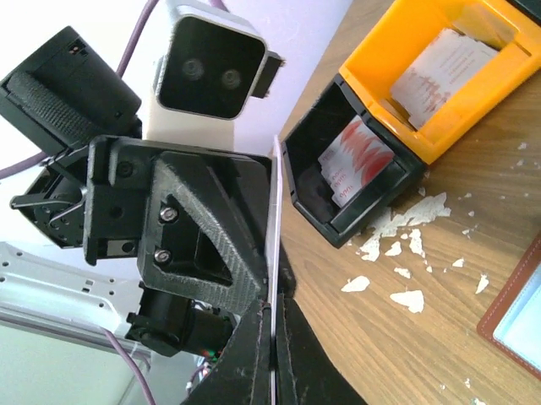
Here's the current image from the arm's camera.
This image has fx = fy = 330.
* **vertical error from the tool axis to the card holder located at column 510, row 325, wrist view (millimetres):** 86 down
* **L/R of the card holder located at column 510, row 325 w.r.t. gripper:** right
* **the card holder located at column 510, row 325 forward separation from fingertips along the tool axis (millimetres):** 78
